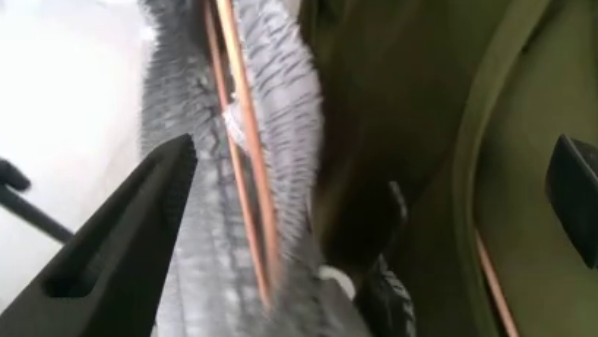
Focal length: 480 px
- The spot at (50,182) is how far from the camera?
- Approximately 48 inches.
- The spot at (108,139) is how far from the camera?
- Approximately 50 inches.
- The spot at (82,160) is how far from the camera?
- Approximately 49 inches.
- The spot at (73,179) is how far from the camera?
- Approximately 48 inches.
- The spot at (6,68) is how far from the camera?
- Approximately 53 inches.
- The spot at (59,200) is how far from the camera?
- Approximately 47 inches.
